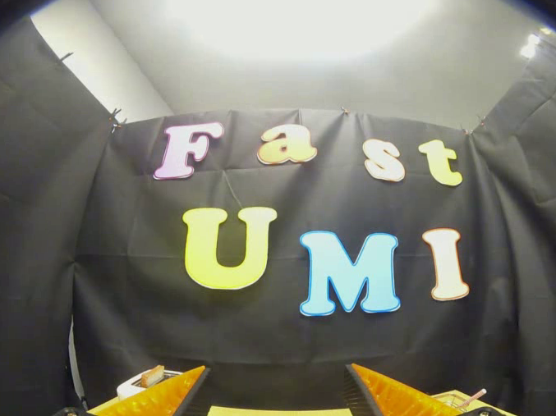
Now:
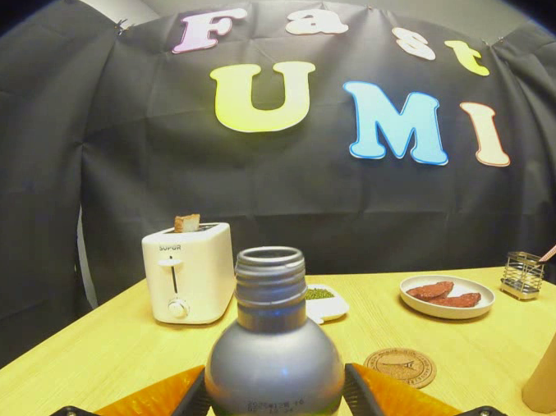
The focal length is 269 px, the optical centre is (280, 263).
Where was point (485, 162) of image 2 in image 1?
[441, 298]
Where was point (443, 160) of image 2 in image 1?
[394, 306]
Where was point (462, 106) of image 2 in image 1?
[424, 236]
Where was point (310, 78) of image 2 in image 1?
[270, 228]
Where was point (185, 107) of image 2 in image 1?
[160, 252]
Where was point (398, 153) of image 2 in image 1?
[348, 307]
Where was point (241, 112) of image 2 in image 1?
[207, 266]
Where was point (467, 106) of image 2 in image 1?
[430, 235]
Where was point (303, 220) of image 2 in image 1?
[255, 368]
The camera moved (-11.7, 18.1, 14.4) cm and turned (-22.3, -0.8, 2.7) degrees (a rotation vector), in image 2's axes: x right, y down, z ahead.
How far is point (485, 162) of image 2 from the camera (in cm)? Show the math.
In image 1: (441, 298)
Lens distortion: too large to triangulate
Estimated depth ~ 66.1 cm
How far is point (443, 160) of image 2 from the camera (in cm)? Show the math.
In image 1: (394, 306)
Lens distortion: too large to triangulate
Estimated depth ~ 66.7 cm
